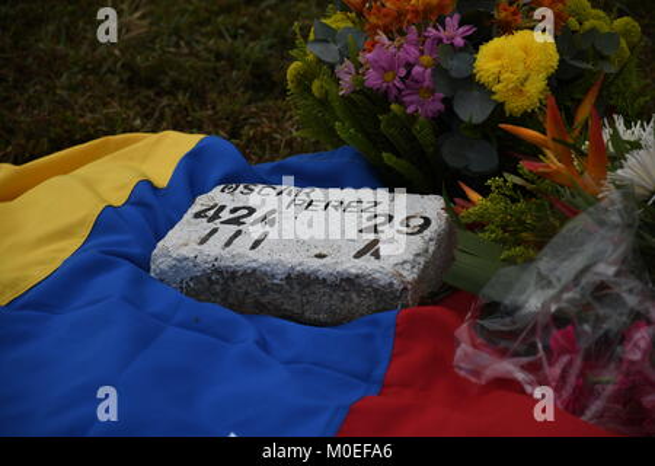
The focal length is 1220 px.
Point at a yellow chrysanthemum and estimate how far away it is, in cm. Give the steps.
Location: (517, 70)
Endpoints: (507, 112), (527, 31)
Size in pixels = √((527 - 507)² + (112 - 31)²) = 83 px
Real size ≈ 9.1 cm
Distance = focal length × real size / size in pixels = 1220 × 9.1 / 83 = 133.8 cm
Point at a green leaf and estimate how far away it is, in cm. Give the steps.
Location: (473, 262)
Endpoints: (463, 289), (482, 238)
Size in pixels = √((482 - 463)² + (289 - 238)²) = 54 px
Real size ≈ 5.3 cm
Distance = focal length × real size / size in pixels = 1220 × 5.3 / 54 = 119.7 cm
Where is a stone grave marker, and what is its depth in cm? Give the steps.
Location: (306, 249)
Endpoints: (155, 252), (451, 249)
Size in pixels = √((451 - 155)² + (252 - 249)²) = 296 px
Real size ≈ 30.4 cm
Distance = focal length × real size / size in pixels = 1220 × 30.4 / 296 = 125.3 cm
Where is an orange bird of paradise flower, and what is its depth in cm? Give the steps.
Location: (562, 143)
Endpoints: (550, 95), (585, 191)
Size in pixels = √((585 - 550)² + (191 - 95)²) = 102 px
Real size ≈ 9.7 cm
Distance = focal length × real size / size in pixels = 1220 × 9.7 / 102 = 116.0 cm
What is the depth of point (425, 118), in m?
1.401
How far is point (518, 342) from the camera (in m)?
1.094
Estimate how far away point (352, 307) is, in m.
1.222
